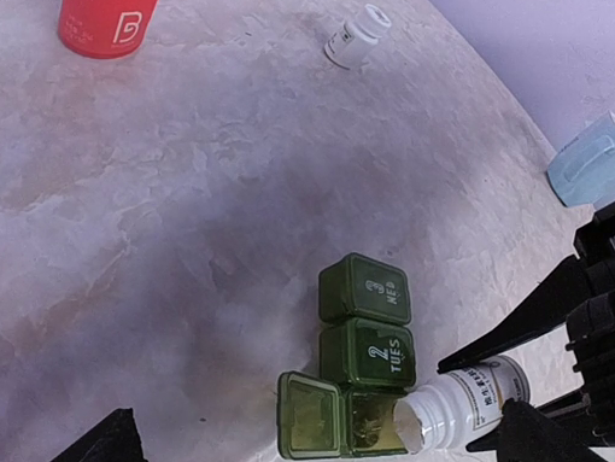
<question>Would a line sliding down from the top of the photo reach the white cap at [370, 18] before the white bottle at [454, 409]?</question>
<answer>Yes.</answer>
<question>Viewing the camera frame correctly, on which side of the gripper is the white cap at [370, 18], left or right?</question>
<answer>Right.</answer>
